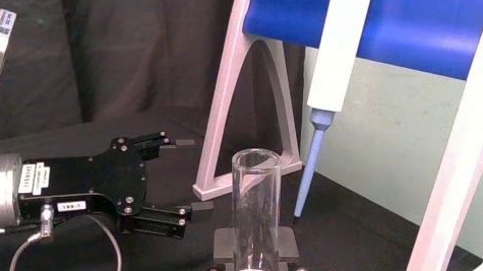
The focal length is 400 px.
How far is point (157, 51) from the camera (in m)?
0.796
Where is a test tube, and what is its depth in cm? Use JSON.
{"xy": [251, 160], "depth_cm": 14.3}
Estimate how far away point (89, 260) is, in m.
0.399
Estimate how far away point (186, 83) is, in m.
0.851
